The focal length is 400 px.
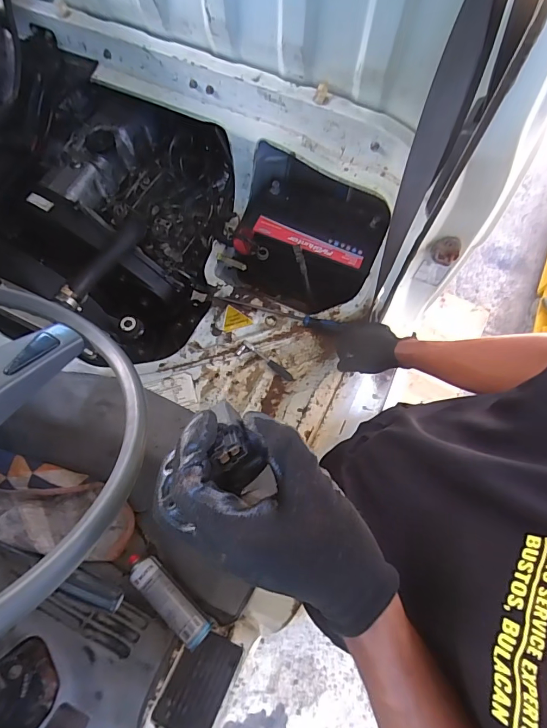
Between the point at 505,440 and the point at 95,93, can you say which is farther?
the point at 95,93

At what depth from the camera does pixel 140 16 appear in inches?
27.57

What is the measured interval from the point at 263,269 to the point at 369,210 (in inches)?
11.01

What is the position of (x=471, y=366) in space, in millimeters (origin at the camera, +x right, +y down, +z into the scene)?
(265, 3, 539)

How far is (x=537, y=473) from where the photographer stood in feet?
0.77

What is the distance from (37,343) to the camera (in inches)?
15.25

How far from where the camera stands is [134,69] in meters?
0.76

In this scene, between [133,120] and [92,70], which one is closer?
[92,70]

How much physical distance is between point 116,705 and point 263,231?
3.271 feet

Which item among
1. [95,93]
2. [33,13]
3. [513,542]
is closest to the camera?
[513,542]

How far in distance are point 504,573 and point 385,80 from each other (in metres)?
0.82

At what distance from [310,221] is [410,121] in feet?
0.84

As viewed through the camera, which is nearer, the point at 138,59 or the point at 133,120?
the point at 138,59

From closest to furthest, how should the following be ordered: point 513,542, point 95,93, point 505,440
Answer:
point 513,542 → point 505,440 → point 95,93

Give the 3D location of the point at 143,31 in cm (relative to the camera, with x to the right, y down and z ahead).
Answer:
(-24.5, -62.3, 73.0)

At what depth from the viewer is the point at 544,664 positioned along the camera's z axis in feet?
0.61

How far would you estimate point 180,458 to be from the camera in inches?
9.20

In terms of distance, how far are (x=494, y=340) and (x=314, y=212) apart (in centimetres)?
52.4

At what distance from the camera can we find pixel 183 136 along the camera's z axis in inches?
36.20

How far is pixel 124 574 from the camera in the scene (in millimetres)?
847

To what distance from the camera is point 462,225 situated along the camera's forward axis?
0.73 m

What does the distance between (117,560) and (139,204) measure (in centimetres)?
79.7

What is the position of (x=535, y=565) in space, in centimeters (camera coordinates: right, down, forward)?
(13.5, 10.4, 21.1)
